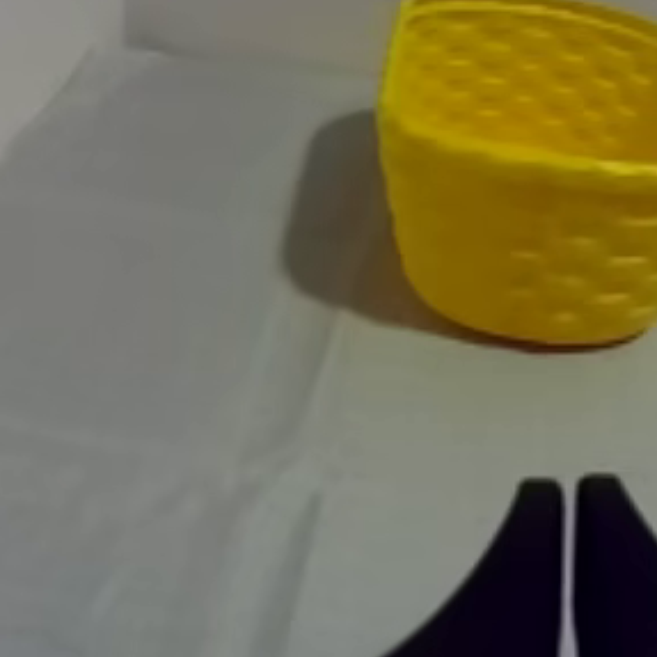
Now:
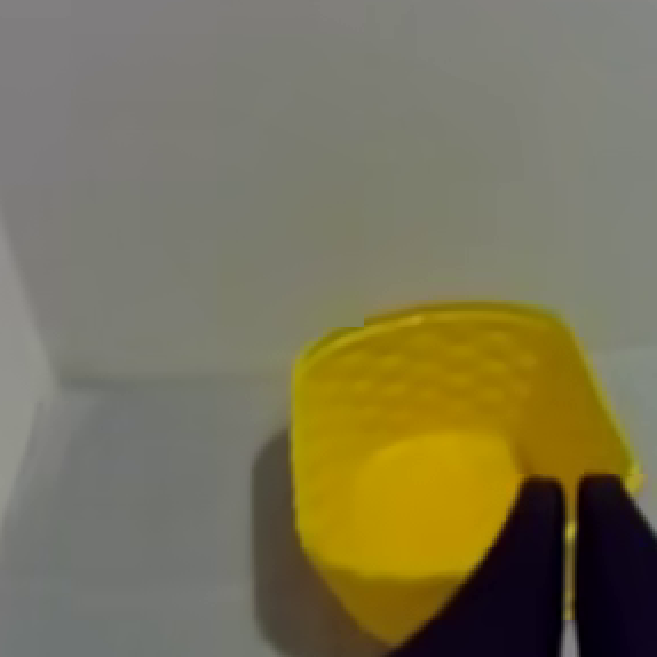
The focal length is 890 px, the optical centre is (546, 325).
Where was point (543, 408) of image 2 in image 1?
[647, 134]
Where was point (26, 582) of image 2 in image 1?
[24, 187]
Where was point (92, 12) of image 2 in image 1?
out of view
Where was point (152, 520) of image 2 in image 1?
[185, 159]
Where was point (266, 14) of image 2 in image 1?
out of view
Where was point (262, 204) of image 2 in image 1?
out of view
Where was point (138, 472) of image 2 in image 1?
[183, 120]
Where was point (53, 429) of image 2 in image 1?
[101, 74]
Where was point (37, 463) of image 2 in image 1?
[74, 96]
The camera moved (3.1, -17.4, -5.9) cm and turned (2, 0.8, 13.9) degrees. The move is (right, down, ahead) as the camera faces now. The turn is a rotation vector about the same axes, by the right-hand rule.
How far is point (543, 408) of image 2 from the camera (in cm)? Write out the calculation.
Match in image 1: (647, 134)
Lens distortion: small
Corrected for the turn = (647, 134) rotated by (-2, -0.8, -13.9) degrees = (589, 149)
Parallax in y = 149 - 408 = -259 px
Pixels from centre = 149 - 325 = -176 px
Depth = (focal length * move down - pixels from centre * move ahead) / parallax = (890 * (-17.4) - (-176) * (-5.9)) / (-259) = (-15486 - 1038.4) / (-259) = -16524.4 / (-259) = 63.8 cm
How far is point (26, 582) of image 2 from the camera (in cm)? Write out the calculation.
Match in image 1: (24, 187)
Lens distortion: too large to triangulate
Estimated depth ~ 54.1 cm
